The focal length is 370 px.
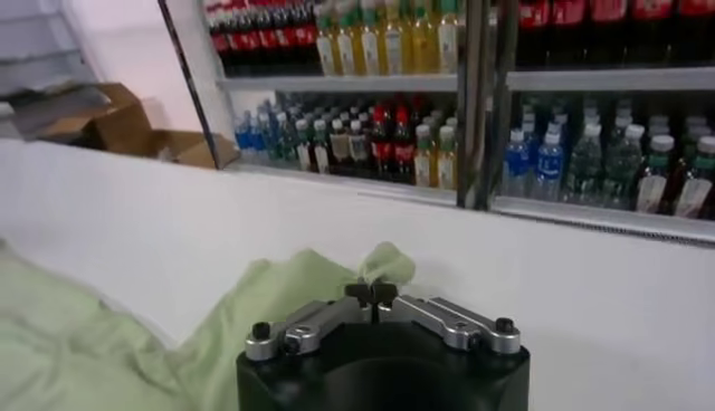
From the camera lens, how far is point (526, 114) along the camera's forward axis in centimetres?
101.6

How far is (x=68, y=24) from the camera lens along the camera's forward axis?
8.179 ft

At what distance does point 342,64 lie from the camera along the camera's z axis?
1060mm

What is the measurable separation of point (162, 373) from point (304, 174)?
1.103 metres

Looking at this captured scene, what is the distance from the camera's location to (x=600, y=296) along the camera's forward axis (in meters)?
0.218

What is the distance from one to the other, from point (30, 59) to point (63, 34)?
0.274 meters

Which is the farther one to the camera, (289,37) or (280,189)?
(289,37)

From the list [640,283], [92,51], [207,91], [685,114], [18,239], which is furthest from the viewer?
[92,51]

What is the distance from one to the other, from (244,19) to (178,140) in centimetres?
169.2

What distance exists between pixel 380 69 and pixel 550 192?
0.560 meters

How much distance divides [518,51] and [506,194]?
14.31 inches

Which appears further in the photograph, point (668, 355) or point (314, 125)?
point (314, 125)

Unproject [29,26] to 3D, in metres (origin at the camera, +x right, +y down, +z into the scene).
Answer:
(-2.253, -1.243, 2.504)

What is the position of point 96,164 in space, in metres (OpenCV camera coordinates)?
(-0.385, -0.065, 0.533)

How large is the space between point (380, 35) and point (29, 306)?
0.929 meters

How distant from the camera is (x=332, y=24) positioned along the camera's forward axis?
103.5cm

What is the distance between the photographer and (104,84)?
102.70 inches

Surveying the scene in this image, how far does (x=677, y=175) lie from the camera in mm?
825

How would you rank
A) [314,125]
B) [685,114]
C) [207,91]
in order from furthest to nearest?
1. [207,91]
2. [314,125]
3. [685,114]

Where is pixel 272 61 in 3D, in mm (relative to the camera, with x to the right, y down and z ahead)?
(-288, -474, 1185)

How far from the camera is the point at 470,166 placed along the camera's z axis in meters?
0.990

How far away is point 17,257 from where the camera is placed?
0.348 metres

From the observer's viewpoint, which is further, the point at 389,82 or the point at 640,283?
the point at 389,82
